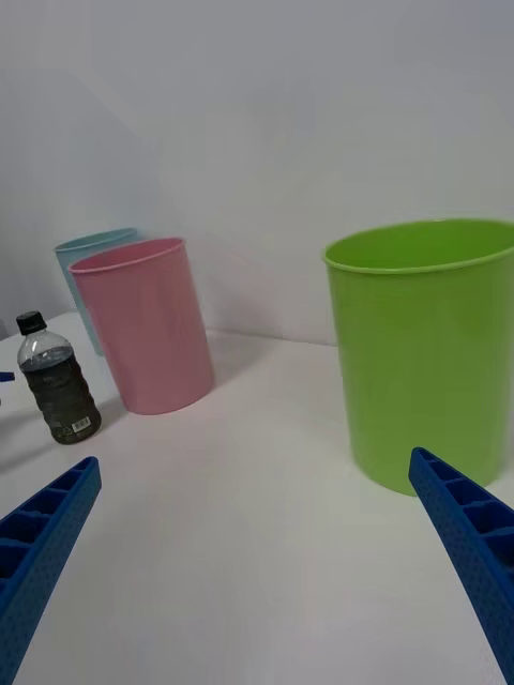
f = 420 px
Q: whats closer to the camera the lime green bin at (428, 353) or the surface at (440, 104)
A: the lime green bin at (428, 353)
Q: How far would I have to move to get from the small PET bottle at (60, 380) to the surface at (203, 373) in a straight line? Round it.
A: 0.19m
Q: Report the depth value at the pink bin. Round it.
A: 0.52m
Q: Measure how far the surface at (49, 25) and the surface at (328, 84) are from each other. Round it.
A: 0.52m
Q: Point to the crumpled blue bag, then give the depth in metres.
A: no crumpled blue bag visible
